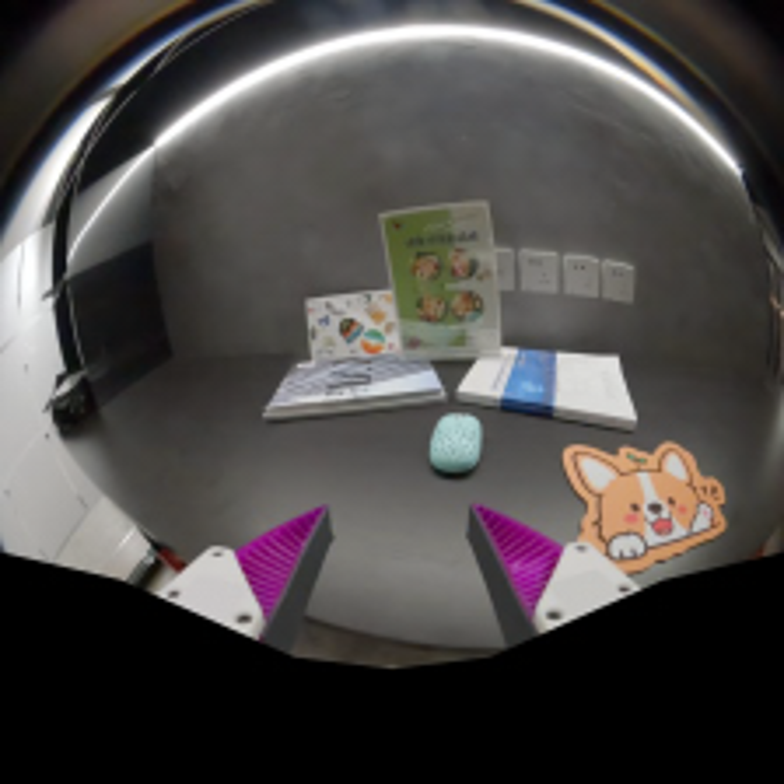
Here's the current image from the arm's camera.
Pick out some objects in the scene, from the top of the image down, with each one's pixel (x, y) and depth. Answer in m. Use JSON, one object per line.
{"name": "white wall socket", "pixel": [505, 257], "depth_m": 0.569}
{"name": "green menu sign", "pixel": [442, 260], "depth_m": 0.541}
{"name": "white wall socket", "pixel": [540, 271], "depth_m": 0.562}
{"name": "white wall socket", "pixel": [579, 274], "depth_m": 0.537}
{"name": "white wall socket", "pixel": [617, 278], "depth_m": 0.509}
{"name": "white patterned card", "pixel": [337, 323], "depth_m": 0.682}
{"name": "blue and white book", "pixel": [519, 379], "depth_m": 0.486}
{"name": "blue and white book", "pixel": [358, 383], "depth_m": 0.558}
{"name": "teal computer mouse", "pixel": [456, 446], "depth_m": 0.334}

